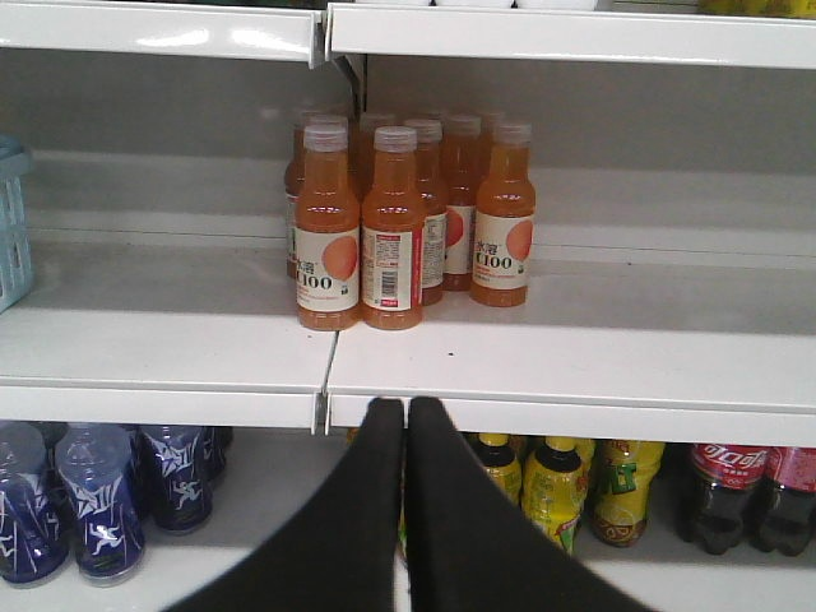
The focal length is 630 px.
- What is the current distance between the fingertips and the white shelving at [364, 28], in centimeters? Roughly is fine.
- 36 centimeters
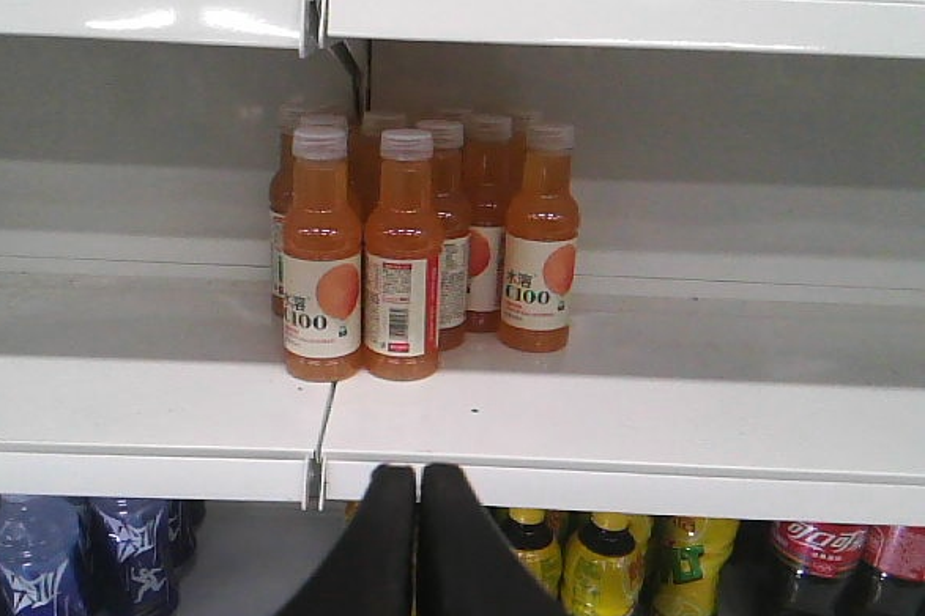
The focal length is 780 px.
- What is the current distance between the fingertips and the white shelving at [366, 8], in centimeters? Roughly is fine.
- 36 centimeters
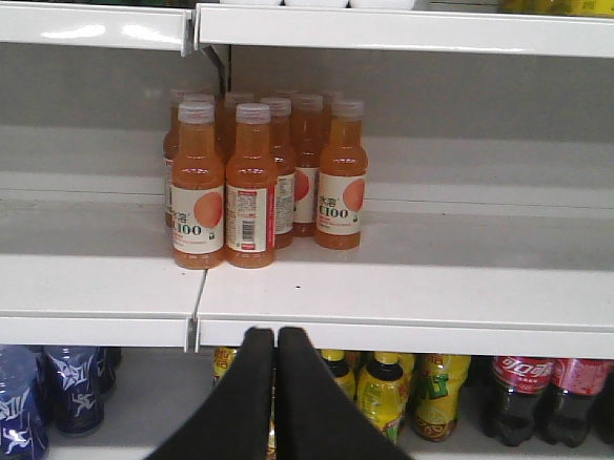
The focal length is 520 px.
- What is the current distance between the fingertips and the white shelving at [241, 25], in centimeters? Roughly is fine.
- 37 centimeters
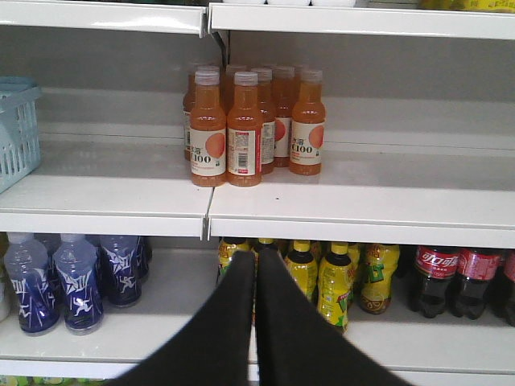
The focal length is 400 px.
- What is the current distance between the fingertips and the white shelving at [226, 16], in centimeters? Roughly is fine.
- 44 centimeters
